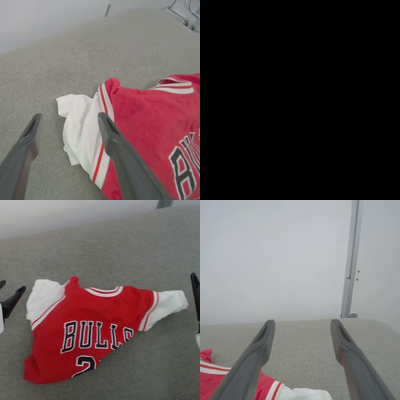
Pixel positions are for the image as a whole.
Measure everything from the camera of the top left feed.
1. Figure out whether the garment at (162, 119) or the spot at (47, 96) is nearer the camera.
The garment at (162, 119).
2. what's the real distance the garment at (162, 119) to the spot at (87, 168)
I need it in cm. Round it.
12 cm.
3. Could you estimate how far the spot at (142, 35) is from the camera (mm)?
434 mm.
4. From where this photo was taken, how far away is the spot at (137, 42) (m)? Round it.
0.40 m.
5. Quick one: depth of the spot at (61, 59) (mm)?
292 mm.
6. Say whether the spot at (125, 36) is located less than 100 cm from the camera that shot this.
Yep.
